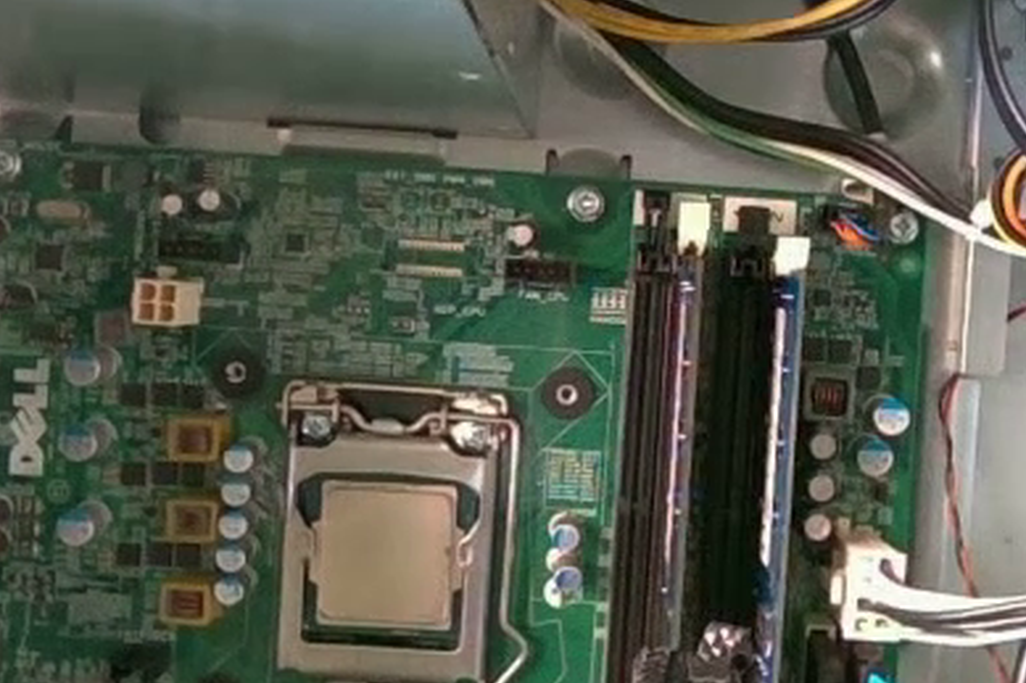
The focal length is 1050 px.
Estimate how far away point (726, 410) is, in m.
0.23
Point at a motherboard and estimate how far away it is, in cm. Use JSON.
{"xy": [283, 489], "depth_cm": 23.6}
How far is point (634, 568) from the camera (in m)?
0.23
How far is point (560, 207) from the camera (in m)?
0.24
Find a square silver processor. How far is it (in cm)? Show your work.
Location: (381, 568)
Opposite edges: (380, 629), (385, 484)
Size in the image = √((385 − 380)² + (629 − 484)²) = 145 px
Physical size ≈ 3.3 cm
Distance from the camera = focal length × physical size / size in the image = 1050 × 3.3 / 145 = 23.9 cm
